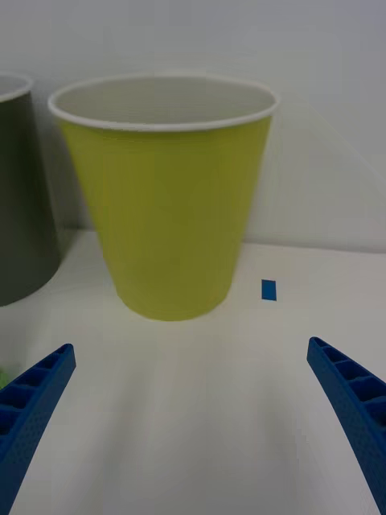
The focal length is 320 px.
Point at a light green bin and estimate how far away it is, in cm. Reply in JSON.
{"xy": [166, 201], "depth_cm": 26.1}
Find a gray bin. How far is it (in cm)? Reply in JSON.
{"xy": [21, 193], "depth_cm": 33.1}
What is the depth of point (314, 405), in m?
0.30
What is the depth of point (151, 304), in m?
0.35
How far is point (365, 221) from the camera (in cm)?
45.7
